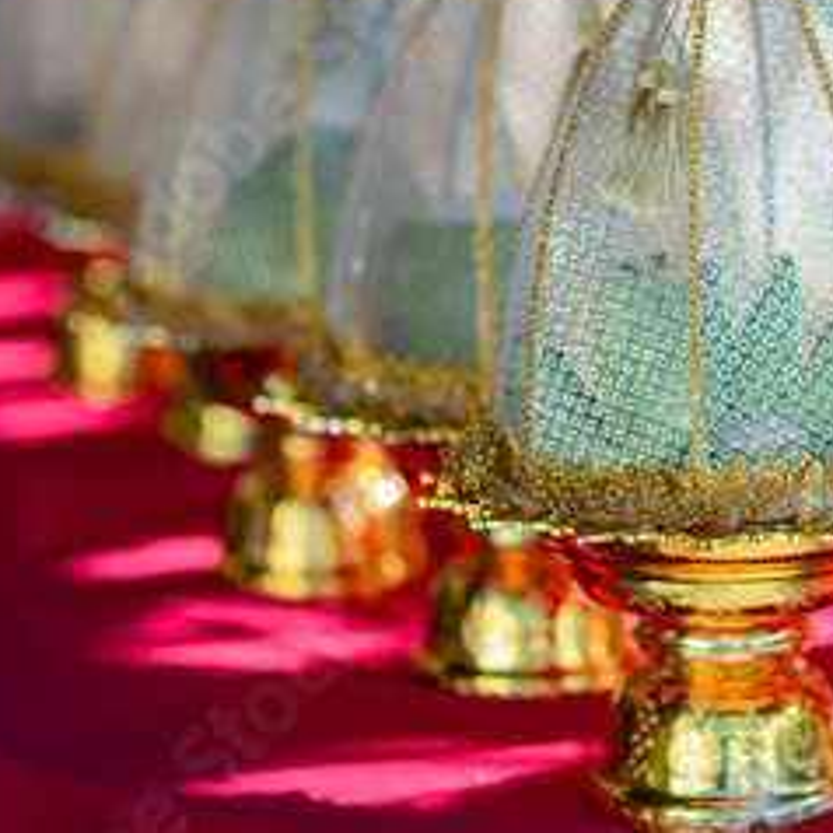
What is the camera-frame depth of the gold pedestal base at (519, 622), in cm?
133.9
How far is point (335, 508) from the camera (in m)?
1.451
